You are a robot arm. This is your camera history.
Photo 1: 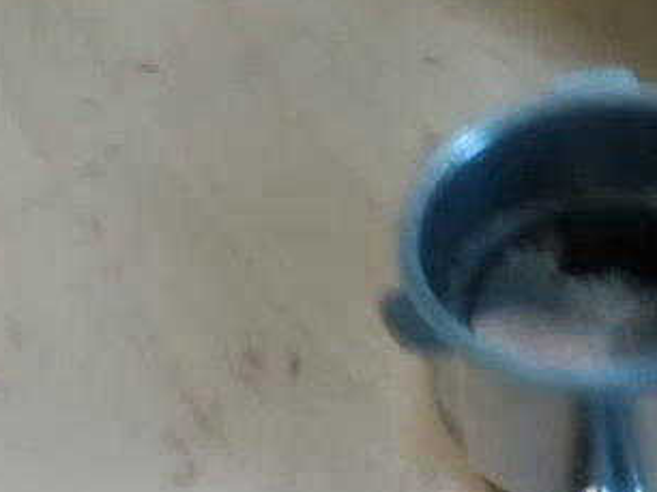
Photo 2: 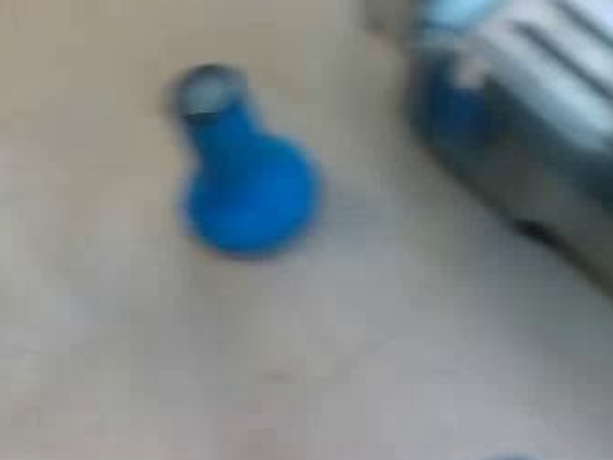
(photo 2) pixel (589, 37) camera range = 36.9 cm
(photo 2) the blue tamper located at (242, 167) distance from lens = 39.3 cm
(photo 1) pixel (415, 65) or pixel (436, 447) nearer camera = pixel (436, 447)
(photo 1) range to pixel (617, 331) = 20.4 cm
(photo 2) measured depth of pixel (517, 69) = 36.9 cm
